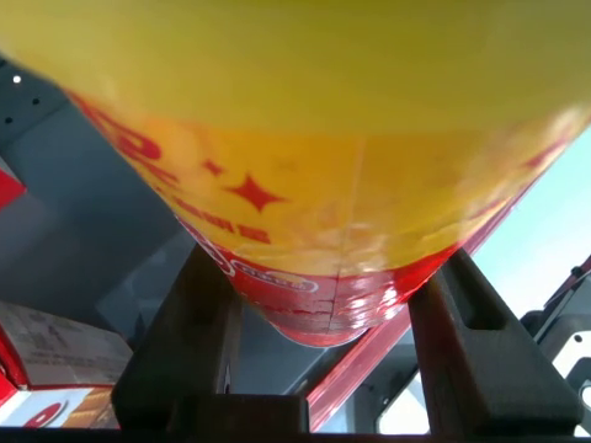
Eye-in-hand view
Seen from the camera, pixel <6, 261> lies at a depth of 26.6 centimeters.
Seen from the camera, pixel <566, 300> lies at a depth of 36.7 centimeters.
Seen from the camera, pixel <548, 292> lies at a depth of 38.6 centimeters.
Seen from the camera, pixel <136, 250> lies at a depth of 26.8 centimeters.
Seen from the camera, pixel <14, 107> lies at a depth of 28.2 centimeters.
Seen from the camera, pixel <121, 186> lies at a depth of 28.7 centimeters.
